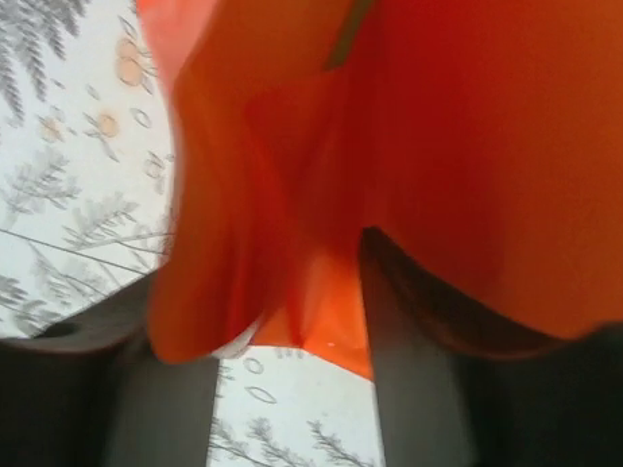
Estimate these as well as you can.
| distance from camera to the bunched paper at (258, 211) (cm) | 14 |
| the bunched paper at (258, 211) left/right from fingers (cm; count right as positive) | -1 |
